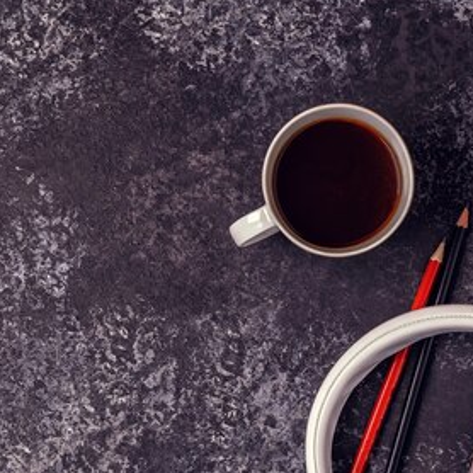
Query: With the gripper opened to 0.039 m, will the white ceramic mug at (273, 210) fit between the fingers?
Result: No.
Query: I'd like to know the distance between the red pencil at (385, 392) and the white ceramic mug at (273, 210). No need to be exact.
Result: Approximately 0.13 m.
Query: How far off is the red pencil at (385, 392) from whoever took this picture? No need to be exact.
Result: Approximately 0.91 m.
